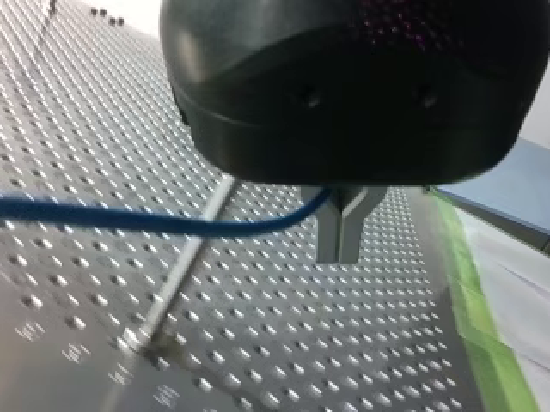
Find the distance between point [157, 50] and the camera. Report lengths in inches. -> Roughly 30.1 in.
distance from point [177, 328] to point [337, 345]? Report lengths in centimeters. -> Looks like 9.8 cm.
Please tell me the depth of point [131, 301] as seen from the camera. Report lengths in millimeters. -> That's 252 mm.
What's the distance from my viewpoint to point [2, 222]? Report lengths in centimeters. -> Approximately 25.9 cm.
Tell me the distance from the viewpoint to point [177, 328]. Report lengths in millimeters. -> Its depth is about 247 mm.
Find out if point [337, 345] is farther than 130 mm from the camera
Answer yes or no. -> yes
